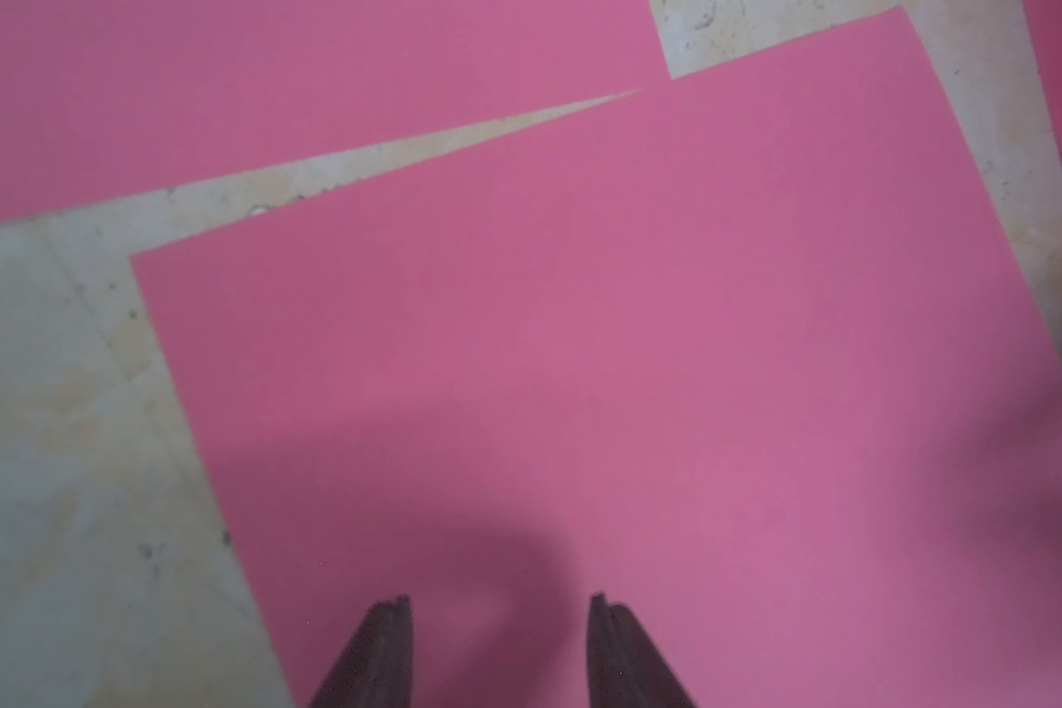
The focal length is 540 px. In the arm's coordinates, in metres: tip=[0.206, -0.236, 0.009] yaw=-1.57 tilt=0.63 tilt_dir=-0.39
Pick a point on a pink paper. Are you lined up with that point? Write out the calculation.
Pink paper: pixel (655, 355)
Going straight down, the gripper lands at: (478, 608)
Gap right in the picture ≈ 0.037 m
Gap up in the picture ≈ 0.042 m
Picture right, in the arm's axes = (cos(yaw), sin(yaw)) = (cos(-1.57), sin(-1.57)) = (0.001, -1.000)
Picture up, in the arm's axes = (-sin(yaw), cos(yaw)) = (1.000, 0.001)
Move = gap right × picture right + gap up × picture up = 0.037 × (0.001, -1.000) + 0.042 × (1.000, 0.001) = (0.042, -0.037) m
Target = tip + move = (0.206, -0.236) + (0.042, -0.037) = (0.248, -0.273) m
Distance to move = √(0.042² + (-0.037)²) = 0.056 m
Lined up (within 0.02 m)? 0.056 ≥ 0.02, so no
